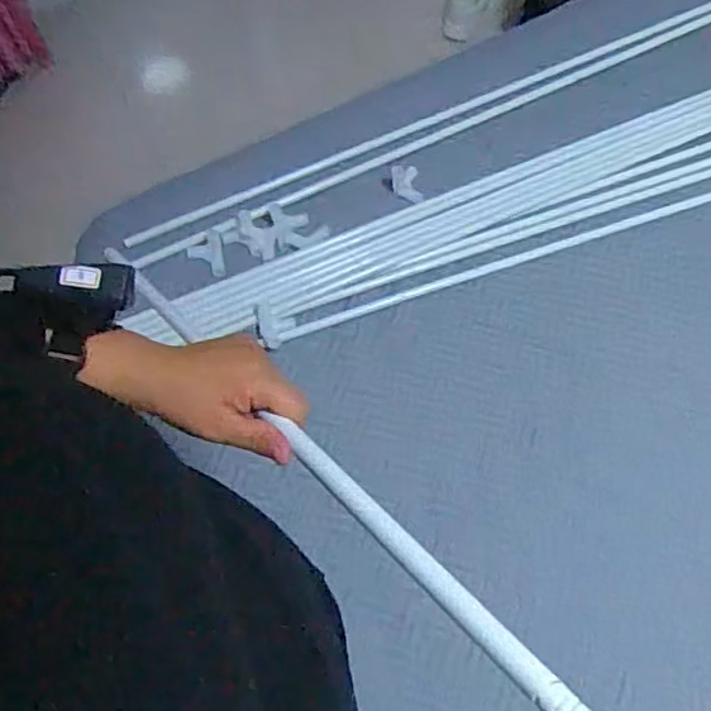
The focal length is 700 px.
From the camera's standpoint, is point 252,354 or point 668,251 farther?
point 668,251

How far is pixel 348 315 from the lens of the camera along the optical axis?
1.05 metres

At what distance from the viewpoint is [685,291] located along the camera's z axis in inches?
41.13

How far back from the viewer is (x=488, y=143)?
116.3cm

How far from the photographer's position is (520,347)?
1023 mm

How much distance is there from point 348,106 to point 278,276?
1.161 feet

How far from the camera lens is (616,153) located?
3.717ft

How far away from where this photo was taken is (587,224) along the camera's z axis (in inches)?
42.96

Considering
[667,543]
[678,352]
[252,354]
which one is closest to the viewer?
[252,354]

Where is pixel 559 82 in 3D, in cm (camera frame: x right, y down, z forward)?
(35.4, -47.2, 122.0)

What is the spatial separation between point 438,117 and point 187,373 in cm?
86.2

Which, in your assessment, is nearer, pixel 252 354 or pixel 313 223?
pixel 252 354

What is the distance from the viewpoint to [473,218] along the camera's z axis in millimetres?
1104

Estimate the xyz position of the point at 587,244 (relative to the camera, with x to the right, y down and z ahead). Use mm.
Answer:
(357, -170, 1082)

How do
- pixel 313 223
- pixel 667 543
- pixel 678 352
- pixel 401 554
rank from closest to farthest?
1. pixel 401 554
2. pixel 667 543
3. pixel 678 352
4. pixel 313 223

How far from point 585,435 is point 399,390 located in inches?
10.34

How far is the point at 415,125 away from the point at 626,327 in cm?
47.8

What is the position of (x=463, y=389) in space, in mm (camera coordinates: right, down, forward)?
(155, 48, 1007)

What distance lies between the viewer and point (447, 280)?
3.499ft

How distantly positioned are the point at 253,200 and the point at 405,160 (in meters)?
0.26

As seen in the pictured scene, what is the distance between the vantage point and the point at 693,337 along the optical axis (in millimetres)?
1016

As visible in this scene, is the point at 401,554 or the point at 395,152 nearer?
the point at 401,554

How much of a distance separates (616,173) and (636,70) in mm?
257
